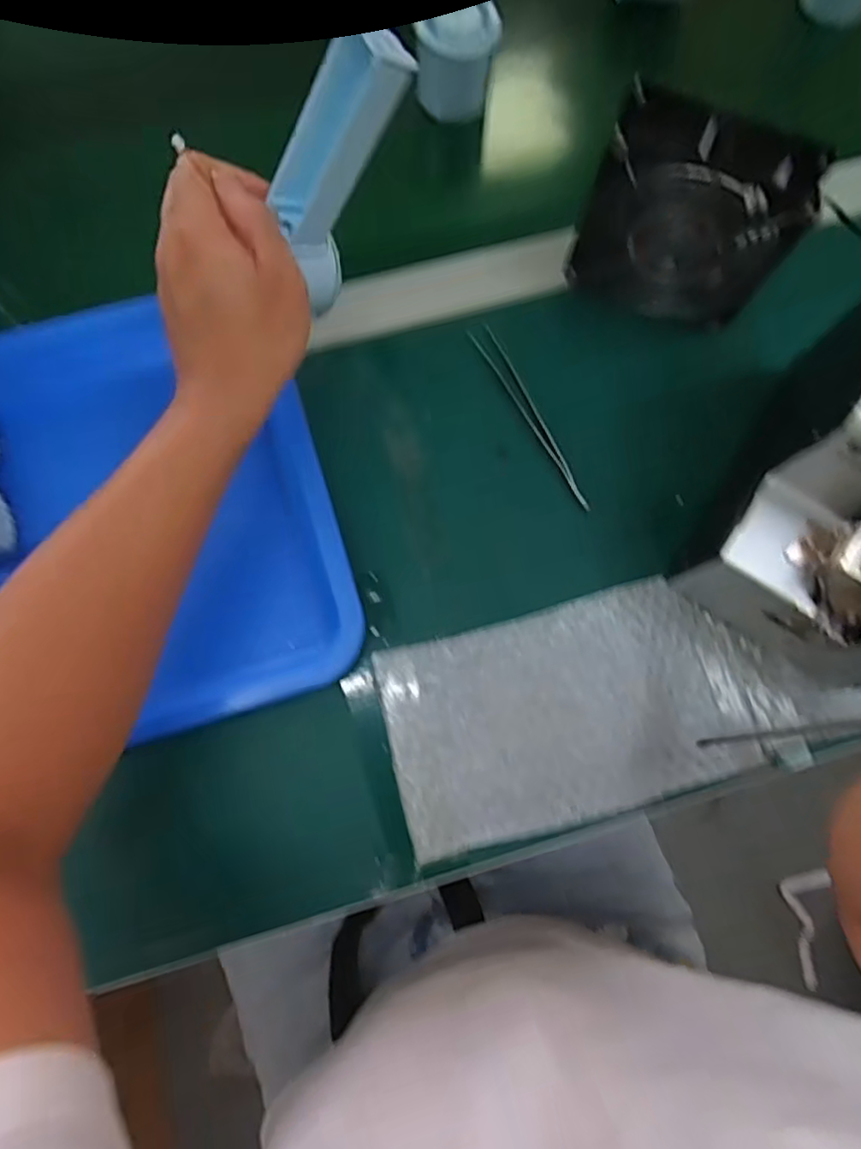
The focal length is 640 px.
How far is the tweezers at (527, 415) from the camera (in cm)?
42.8
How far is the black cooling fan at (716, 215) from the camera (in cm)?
39.7
